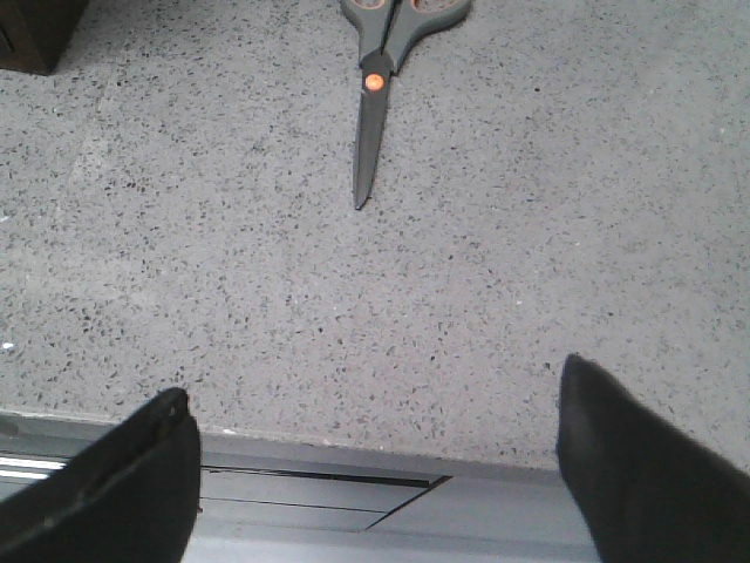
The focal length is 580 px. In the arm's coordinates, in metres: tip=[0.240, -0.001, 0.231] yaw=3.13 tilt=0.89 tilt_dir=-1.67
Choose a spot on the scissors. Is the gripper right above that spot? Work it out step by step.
Scissors: at (391, 26)
Going straight down, the gripper lands at: (353, 512)
Gap right in the picture ≈ 0.021 m
Gap up in the picture ≈ 0.268 m
Picture right, in the arm's axes = (cos(yaw), sin(yaw)) = (cos(3.13), sin(3.13)) = (-1.000, 0.012)
Picture up, in the arm's axes = (-sin(yaw), cos(yaw)) = (-0.012, -1.000)
Move = gap right * picture right + gap up * picture up = 0.021 * (-1.000, 0.012) + 0.268 * (-0.012, -1.000) = (-0.024, -0.268) m
Goal = tip + move = (0.240, -0.001) + (-0.024, -0.268) = (0.216, -0.269) m
Distance to move = sqrt((-0.024)^2 + (-0.268)^2) = 0.269 m
Lined up (within 0.02 m)? 0.269 >= 0.02, so no
